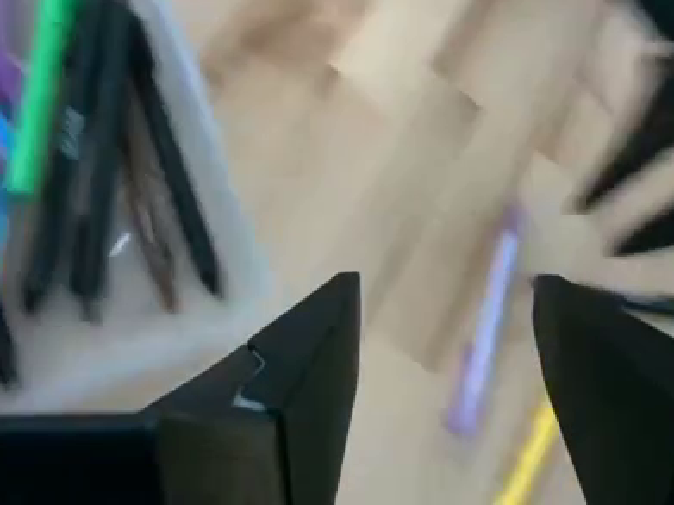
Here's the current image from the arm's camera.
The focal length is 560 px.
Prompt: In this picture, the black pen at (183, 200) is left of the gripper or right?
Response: left

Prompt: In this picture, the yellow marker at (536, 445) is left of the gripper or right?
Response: right

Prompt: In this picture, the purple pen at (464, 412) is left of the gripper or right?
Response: right

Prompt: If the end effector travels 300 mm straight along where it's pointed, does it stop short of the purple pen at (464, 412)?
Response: no

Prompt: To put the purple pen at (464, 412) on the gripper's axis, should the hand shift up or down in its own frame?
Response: down

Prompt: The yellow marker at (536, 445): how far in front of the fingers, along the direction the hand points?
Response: 12.3 cm

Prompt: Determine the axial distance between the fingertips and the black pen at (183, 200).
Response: 12.6 cm

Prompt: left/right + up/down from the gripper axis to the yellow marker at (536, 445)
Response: right 5.9 cm, then down 15.4 cm

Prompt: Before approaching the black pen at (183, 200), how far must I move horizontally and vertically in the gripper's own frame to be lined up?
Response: left 10.2 cm, then down 2.6 cm

